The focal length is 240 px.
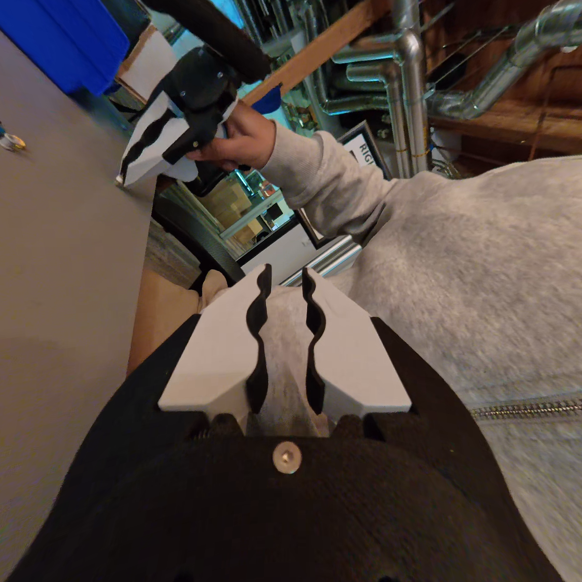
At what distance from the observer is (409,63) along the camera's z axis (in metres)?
2.040

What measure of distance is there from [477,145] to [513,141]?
736mm

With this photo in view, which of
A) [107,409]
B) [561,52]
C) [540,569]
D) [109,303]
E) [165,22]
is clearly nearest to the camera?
[540,569]

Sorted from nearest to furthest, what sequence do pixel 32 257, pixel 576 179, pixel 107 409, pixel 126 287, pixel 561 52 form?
pixel 107 409 → pixel 32 257 → pixel 126 287 → pixel 576 179 → pixel 561 52

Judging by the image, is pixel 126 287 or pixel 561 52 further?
pixel 561 52

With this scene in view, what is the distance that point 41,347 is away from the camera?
0.359 feet

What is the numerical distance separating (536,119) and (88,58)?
9.922 feet

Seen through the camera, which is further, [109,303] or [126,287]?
[126,287]

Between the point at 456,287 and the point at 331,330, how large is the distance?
17.1 centimetres

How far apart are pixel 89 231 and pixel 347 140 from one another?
28.88 inches

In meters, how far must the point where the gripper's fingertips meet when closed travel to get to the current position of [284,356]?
0.105

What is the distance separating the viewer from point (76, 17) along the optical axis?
261 millimetres

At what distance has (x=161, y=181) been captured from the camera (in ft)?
7.006

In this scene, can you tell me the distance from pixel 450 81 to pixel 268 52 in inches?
112.95

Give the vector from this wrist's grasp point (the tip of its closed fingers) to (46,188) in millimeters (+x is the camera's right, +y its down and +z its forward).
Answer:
(-173, -58, 20)

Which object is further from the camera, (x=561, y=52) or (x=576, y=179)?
(x=561, y=52)

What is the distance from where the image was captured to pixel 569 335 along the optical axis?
0.148 m

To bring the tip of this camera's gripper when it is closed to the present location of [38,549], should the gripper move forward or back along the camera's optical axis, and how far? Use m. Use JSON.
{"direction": "back", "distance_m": 0.111}

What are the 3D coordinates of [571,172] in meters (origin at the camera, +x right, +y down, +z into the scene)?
(0.249, -0.105, 0.216)

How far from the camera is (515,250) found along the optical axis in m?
0.192

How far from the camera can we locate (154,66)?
1.152ft

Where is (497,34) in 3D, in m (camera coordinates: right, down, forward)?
(1.757, -2.185, 2.077)

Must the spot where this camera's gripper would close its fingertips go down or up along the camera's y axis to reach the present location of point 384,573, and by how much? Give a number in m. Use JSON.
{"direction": "down", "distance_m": 0.057}

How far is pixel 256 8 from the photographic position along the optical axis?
13.211ft

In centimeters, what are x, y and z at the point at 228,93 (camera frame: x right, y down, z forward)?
(-5.8, -18.2, 22.6)

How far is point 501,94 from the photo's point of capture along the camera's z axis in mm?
1839
